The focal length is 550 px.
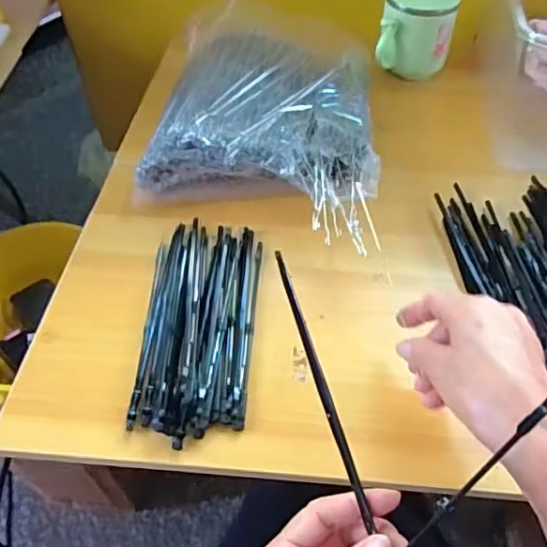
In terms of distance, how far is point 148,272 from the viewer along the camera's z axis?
0.466m

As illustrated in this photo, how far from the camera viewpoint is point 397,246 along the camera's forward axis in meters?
0.477

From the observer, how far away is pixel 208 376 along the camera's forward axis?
389 millimetres

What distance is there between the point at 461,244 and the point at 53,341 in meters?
0.341

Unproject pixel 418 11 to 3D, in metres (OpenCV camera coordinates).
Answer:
(0.157, -0.275, 0.608)

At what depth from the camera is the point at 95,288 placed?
45.8 centimetres

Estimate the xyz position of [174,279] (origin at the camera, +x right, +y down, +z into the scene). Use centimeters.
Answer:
(-7.9, 0.7, 45.3)

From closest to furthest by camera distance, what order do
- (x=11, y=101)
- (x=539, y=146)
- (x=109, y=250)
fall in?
(x=109, y=250)
(x=539, y=146)
(x=11, y=101)

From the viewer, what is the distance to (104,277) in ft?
1.522

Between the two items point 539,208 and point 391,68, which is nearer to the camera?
point 539,208

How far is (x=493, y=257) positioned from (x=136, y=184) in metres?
0.319

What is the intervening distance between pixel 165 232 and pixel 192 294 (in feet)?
0.260

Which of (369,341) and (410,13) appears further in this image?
(410,13)

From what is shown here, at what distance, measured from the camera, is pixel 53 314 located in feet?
1.461

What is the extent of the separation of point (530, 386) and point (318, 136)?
12.24 inches

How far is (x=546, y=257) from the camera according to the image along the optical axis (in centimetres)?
44.0

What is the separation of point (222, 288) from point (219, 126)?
15.0 centimetres

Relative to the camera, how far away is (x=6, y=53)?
694 mm

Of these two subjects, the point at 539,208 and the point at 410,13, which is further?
the point at 410,13

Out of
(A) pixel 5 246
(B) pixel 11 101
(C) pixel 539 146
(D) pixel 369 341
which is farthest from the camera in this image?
(B) pixel 11 101

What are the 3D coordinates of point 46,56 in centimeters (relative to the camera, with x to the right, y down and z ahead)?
(-61.6, -58.3, 164.1)

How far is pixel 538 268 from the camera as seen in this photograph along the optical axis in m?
0.436

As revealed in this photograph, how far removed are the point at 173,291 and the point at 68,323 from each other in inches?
3.30
